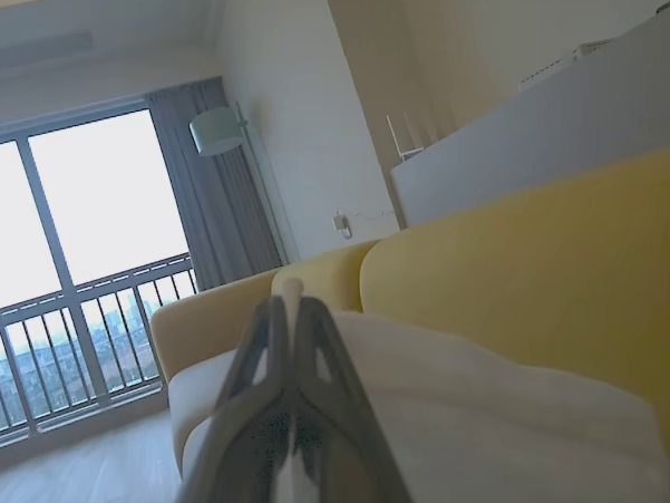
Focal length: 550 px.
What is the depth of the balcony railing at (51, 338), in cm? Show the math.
Physical size ≈ 82.0 cm
Edges: (39, 296), (74, 413)
Apparent size = √((74 - 39)² + (413 - 296)²) = 122 px
Distance = focal length × physical size / apparent size = 550 × 82.0 / 122 = 369.7 cm
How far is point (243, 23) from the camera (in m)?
2.965
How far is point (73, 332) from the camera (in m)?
3.701
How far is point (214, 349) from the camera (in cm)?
276.8
